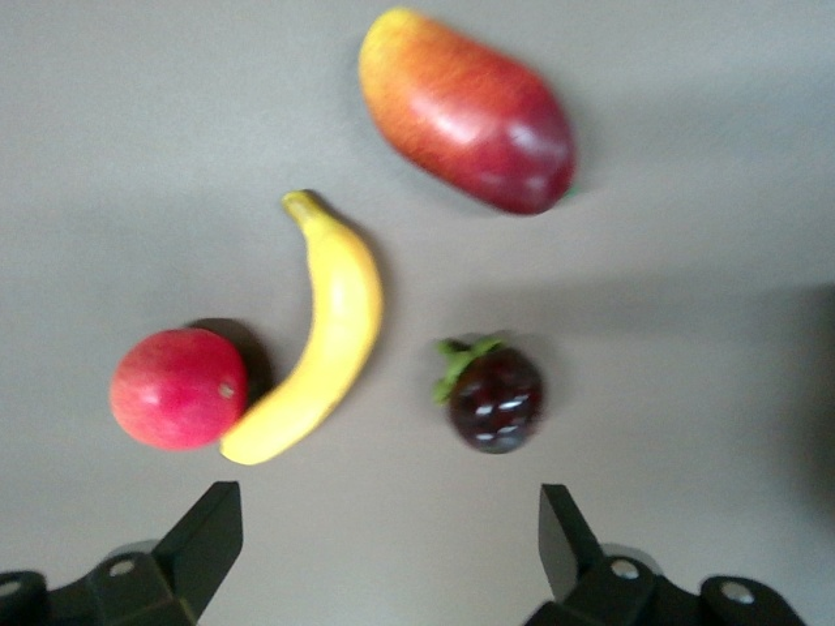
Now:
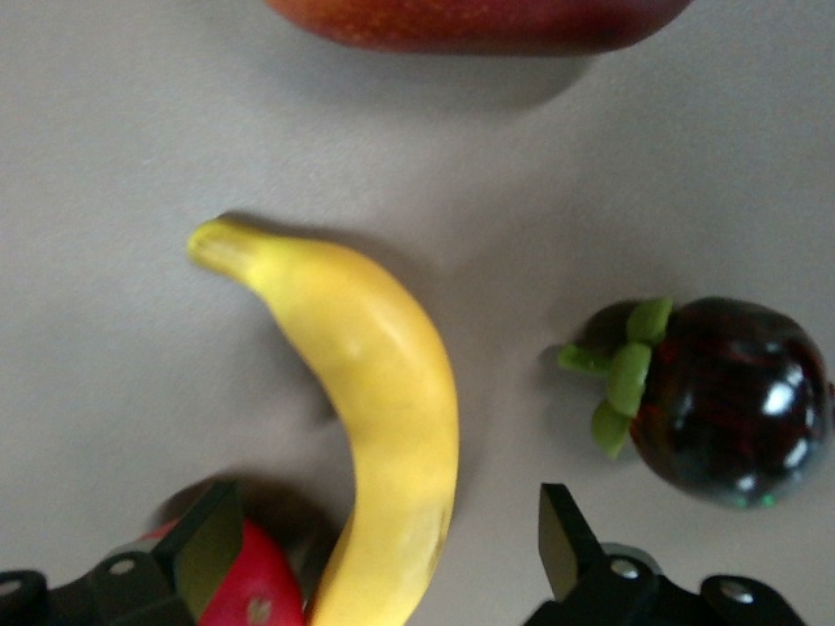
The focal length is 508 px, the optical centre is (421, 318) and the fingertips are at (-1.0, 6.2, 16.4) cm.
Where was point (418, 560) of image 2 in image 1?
[317, 406]
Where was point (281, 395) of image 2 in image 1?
[288, 292]
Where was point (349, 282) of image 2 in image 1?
[352, 254]
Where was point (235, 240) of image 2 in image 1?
[307, 207]
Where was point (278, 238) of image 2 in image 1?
[329, 215]
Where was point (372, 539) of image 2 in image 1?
[297, 384]
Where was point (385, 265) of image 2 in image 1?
[374, 255]
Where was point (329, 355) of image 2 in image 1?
[324, 282]
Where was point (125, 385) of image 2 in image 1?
[212, 247]
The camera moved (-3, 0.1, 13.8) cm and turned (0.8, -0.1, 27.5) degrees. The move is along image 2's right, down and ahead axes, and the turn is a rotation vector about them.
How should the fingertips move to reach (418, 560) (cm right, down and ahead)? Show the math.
Match in image 1: (317, 406)
Lens distortion: small
Corrected for the turn = (317, 406) rotated by (-0.8, 0.1, -27.5) degrees = (372, 451)
Parallax in y = 451 - 560 = -109 px
Pixels from centre = 451 - 318 = 133 px
Depth = (focal length * move down - pixels from centre * move ahead) / parallax = (508 * 0.1 - 133 * 13.8) / (-109) = (50.8 - 1835.4) / (-109) = -1784.6 / (-109) = 16.4 cm
Right of the camera = (x - centre x) * depth / focal length = (418 - 421) * 16.4 / 508 = -0.1 cm
Down from the camera = (y - centre y) * depth / focal length = (560 - 318) * 16.4 / 508 = 7.8 cm
Offset = (right, down, depth) - fingertips = (-0.1, 7.8, 16.4) - (-1.0, 6.2, 16.4) = (0.9, 1.6, 0.0) cm
Between the fingers? maybe
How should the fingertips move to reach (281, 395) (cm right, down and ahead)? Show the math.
Match in image 1: (288, 292)
Lens distortion: small
Corrected for the turn = (288, 292) rotated by (-0.8, 0.1, -27.5) degrees = (294, 363)
Parallax in y = 363 - 395 = -32 px
Pixels from centre = 363 - 318 = 45 px
Depth = (focal length * move down - pixels from centre * move ahead) / parallax = (508 * 0.1 - 45 * 13.8) / (-32) = (50.8 - 621) / (-32) = -570.2 / (-32) = 17.8 cm
Right of the camera = (x - centre x) * depth / focal length = (281 - 421) * 17.8 / 508 = -4.9 cm
Down from the camera = (y - centre y) * depth / focal length = (395 - 318) * 17.8 / 508 = 2.7 cm
Offset = (right, down, depth) - fingertips = (-4.9, 2.7, 17.8) - (-1.0, 6.2, 16.4) = (-3.9, -3.5, 1.4) cm
Between the fingers? no
